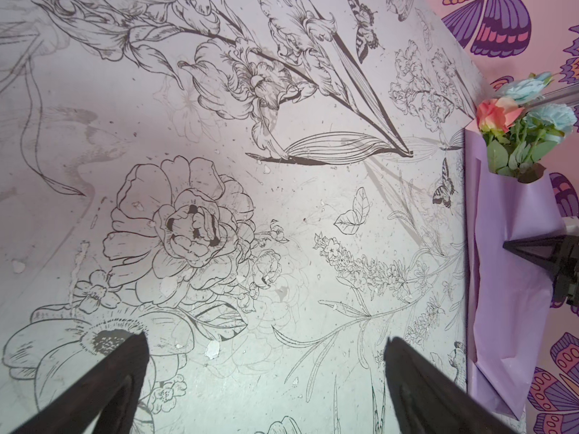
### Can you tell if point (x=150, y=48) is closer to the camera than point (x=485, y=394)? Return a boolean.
true

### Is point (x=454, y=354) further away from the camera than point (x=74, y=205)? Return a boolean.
true

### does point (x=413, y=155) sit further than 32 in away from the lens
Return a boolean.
false

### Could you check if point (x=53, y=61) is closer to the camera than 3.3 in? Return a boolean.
false

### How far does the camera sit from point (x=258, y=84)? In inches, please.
8.7 in

